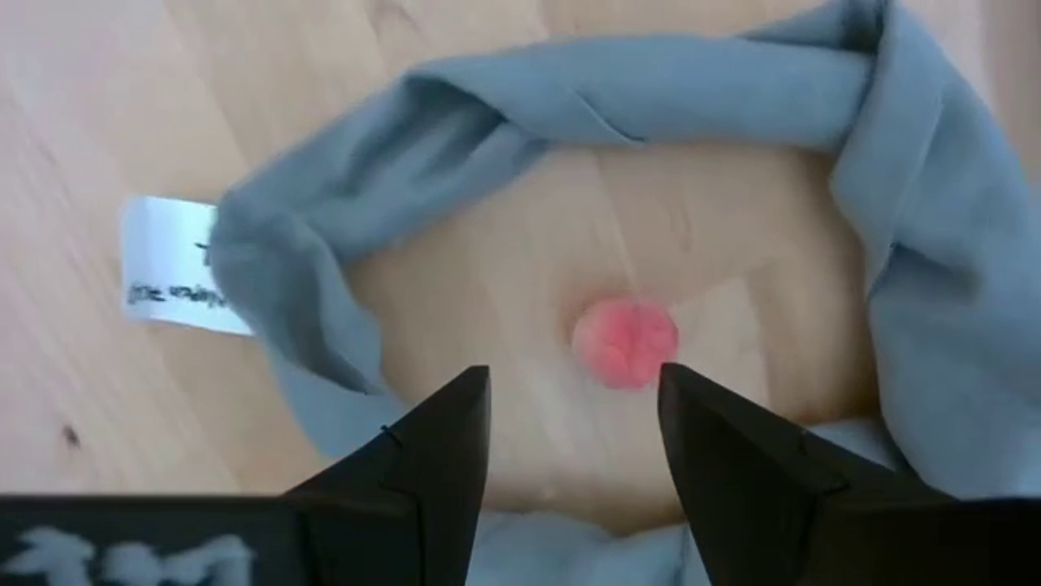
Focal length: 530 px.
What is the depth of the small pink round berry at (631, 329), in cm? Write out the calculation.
True size ≈ 3.0 cm
Edges: (599, 379), (651, 300)
Size in the image = √((651 − 599)² + (379 − 300)²) = 95 px
Depth = focal length × true size / size in the image = 530 × 3.0 / 95 = 16.7 cm
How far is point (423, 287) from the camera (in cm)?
16.2
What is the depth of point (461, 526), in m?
0.079
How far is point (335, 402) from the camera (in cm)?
13.8
